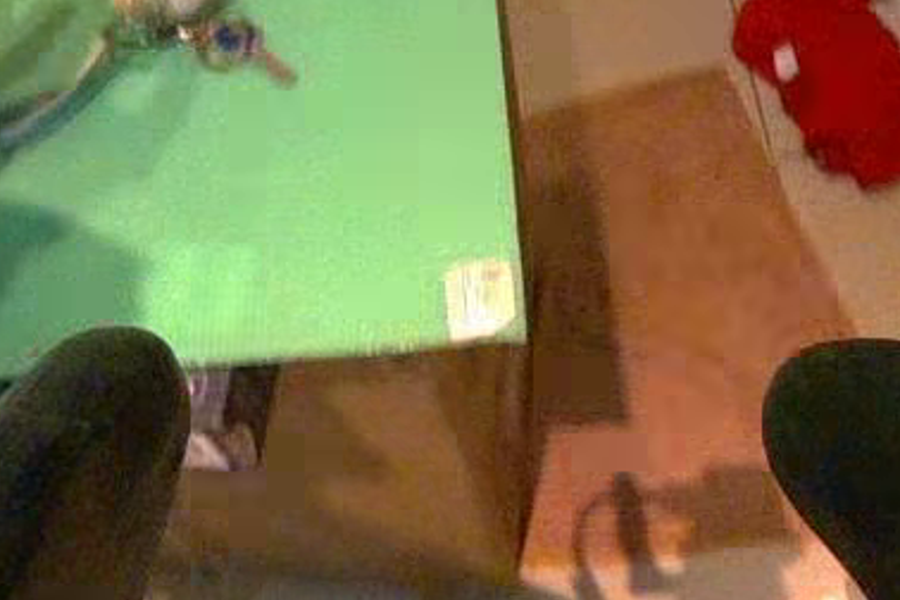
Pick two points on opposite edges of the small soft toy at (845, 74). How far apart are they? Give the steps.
Actual size ≈ 11.9 cm
Endpoints: (786, 108), (898, 45)
Apparent size = √((898 − 786)² + (108 − 45)²) = 129 px
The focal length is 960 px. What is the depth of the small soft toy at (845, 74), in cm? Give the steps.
Depth = focal length × actual size ÷ apparent size = 960 × 11.9 ÷ 129 = 88.6 cm
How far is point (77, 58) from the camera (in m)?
0.420
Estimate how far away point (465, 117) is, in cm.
37.3
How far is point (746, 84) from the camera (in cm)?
97.1
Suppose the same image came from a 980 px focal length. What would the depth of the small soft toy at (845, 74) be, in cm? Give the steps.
Depth = focal length × actual size ÷ apparent size = 980 × 11.9 ÷ 129 = 90.4 cm
